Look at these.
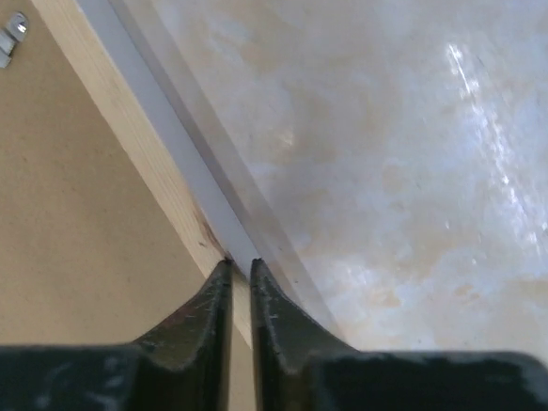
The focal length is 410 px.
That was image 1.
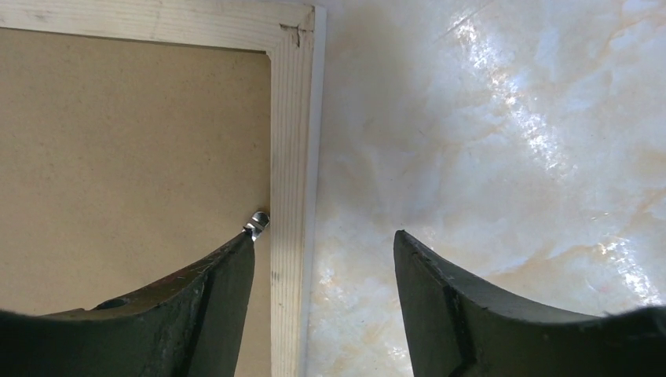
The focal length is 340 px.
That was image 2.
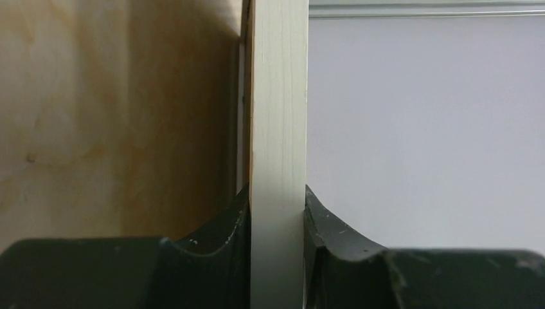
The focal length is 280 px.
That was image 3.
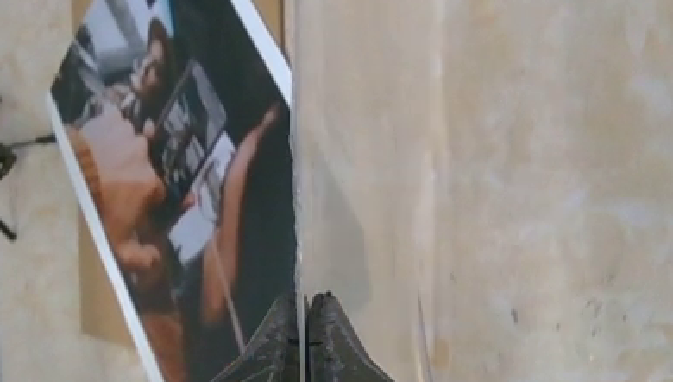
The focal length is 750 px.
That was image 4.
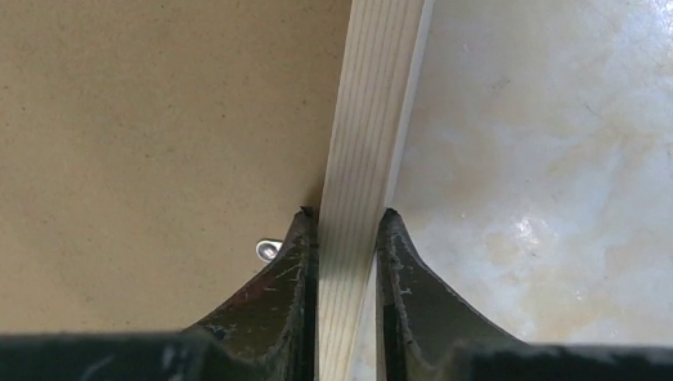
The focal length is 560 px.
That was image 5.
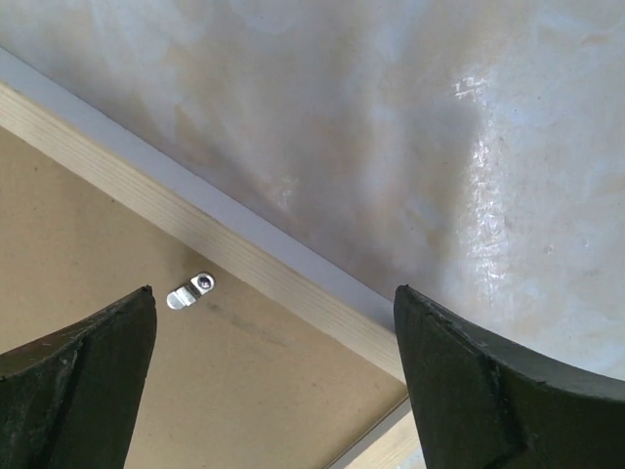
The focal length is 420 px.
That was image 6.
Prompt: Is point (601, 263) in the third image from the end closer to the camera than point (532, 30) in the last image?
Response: no

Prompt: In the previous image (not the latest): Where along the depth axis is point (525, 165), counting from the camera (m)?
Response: 0.140

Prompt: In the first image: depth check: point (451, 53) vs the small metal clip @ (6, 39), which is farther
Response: small metal clip @ (6, 39)

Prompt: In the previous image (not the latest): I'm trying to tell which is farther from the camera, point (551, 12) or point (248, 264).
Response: point (248, 264)

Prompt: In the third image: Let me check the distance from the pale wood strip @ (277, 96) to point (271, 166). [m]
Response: 0.025

